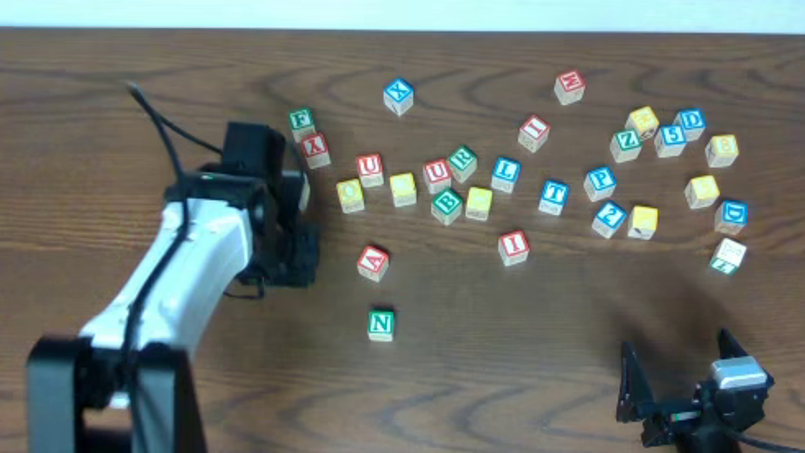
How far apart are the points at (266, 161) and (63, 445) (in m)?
0.34
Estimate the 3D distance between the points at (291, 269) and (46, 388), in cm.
36.7
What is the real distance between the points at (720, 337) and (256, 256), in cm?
47.2
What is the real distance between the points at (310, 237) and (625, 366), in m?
0.35
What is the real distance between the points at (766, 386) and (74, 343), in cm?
60.1
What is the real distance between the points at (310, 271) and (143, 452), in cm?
36.5
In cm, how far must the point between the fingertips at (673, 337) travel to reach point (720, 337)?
4.9
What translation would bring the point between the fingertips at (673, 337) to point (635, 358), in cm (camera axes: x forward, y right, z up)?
-2.9, -4.6, -1.9
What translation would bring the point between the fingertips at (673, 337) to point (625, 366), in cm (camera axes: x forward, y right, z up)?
-0.9, -5.1, -2.9
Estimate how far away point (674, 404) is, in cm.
69.6
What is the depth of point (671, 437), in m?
0.72
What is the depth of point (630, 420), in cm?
72.5
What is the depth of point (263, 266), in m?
0.75
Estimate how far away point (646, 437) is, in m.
0.73
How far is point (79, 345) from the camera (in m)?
0.46
